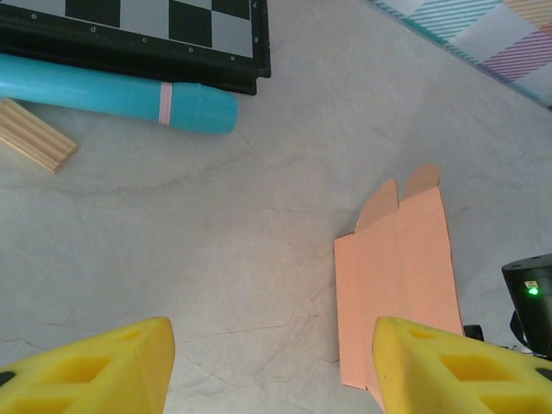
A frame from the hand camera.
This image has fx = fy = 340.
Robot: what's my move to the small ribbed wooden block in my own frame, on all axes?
About 7.4 inches left, 0.3 inches up and 7.7 inches forward.
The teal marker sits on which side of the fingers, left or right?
It's left for the teal marker.
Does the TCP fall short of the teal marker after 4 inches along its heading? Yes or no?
Yes
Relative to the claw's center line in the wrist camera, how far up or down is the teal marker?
About 1.2 inches up.
